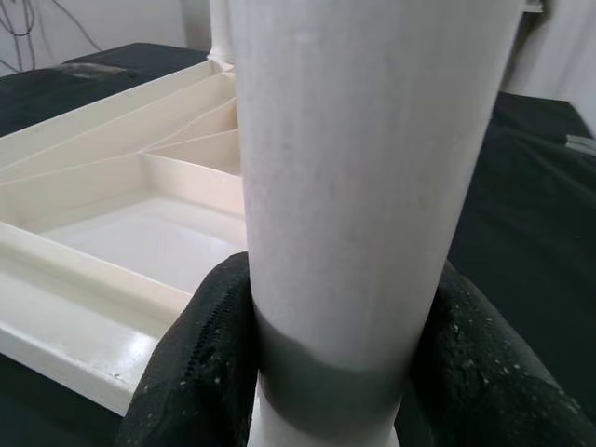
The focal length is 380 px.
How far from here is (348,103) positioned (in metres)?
0.049

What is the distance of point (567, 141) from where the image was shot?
487 mm

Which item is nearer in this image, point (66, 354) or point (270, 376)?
point (270, 376)

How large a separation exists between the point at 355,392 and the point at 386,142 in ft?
0.152

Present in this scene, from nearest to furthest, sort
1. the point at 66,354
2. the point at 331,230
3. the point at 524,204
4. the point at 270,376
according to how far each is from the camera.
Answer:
the point at 331,230, the point at 270,376, the point at 66,354, the point at 524,204

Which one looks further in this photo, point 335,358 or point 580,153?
point 580,153

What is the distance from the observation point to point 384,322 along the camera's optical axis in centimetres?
6.1

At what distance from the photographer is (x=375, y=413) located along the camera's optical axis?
0.245 ft

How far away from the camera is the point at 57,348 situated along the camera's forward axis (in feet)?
0.532

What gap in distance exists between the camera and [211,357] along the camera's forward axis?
60 mm

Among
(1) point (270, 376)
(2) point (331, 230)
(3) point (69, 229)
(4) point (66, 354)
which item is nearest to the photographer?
(2) point (331, 230)

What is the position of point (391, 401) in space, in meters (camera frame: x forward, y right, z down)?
(0.077, 0.019, 0.037)

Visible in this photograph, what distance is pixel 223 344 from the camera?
6.3 cm

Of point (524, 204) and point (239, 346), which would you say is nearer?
point (239, 346)

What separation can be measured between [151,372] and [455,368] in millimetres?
50

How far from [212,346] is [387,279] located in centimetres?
3.0

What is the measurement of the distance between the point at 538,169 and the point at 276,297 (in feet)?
1.490

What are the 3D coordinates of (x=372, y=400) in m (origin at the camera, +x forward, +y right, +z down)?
(0.072, 0.014, 0.034)

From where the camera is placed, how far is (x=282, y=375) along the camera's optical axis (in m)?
0.072

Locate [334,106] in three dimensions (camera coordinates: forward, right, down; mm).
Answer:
(50, 5, -15)

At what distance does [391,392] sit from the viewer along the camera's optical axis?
0.074 metres

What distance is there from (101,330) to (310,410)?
135 mm
